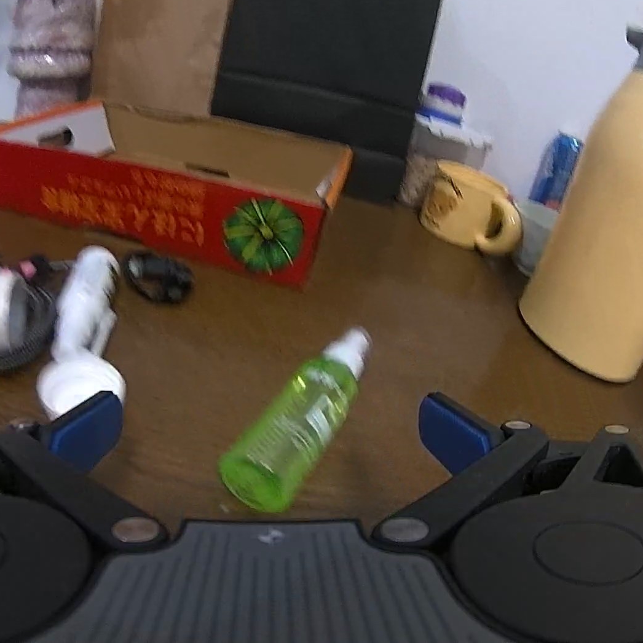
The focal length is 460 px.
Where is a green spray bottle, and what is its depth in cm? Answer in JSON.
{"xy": [272, 458], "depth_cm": 17.6}
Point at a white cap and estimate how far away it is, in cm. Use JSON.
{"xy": [67, 383], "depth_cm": 19.9}
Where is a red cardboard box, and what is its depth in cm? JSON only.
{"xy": [232, 195], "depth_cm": 32.1}
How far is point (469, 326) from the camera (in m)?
0.35
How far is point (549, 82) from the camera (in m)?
0.56
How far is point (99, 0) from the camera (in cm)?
58.0
